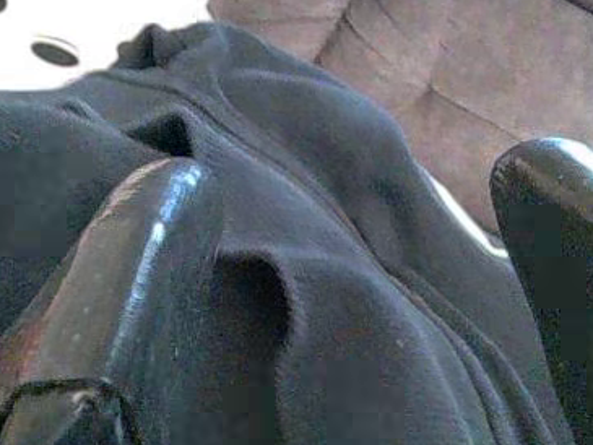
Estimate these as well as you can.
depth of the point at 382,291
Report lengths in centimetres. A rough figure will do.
roughly 12 cm
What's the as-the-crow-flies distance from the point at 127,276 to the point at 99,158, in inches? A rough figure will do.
roughly 2 in
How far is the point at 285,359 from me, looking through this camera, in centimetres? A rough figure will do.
roughly 11 cm
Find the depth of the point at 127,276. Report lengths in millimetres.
roughly 68 mm
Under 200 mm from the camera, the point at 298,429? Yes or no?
yes
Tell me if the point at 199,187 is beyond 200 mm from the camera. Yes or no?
no
